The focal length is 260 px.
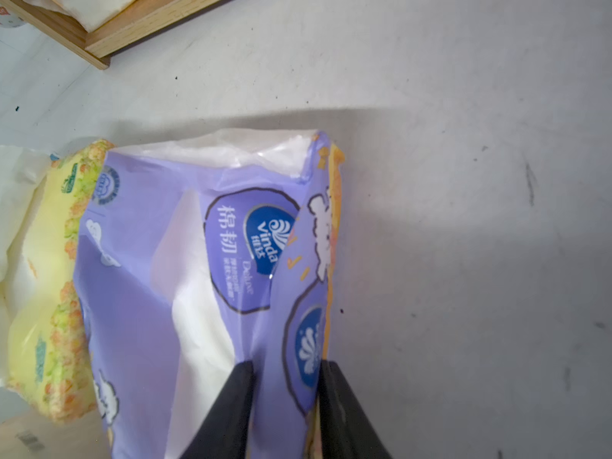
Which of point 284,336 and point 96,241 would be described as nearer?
point 284,336

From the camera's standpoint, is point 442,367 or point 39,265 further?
point 39,265

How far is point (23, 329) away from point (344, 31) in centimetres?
21.7

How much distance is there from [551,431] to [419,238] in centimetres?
6.4

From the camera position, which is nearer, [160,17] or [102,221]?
[102,221]

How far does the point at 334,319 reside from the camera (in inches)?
4.41

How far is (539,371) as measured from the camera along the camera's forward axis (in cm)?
8.6

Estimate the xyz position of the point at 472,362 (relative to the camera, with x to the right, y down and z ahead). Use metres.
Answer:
(0.057, 0.042, 0.092)

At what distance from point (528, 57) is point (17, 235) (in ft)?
0.827

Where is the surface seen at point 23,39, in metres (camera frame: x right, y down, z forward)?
(-0.409, -0.256, 0.341)

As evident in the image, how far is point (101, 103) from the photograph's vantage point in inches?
8.66

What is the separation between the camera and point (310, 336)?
7.8 centimetres

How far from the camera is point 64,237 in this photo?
11.9 centimetres

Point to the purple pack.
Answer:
(167,278)

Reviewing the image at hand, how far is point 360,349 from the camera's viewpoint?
0.350 ft

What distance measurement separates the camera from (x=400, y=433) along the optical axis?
0.097 meters

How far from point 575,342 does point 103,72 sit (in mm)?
352

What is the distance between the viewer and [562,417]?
8.2 centimetres
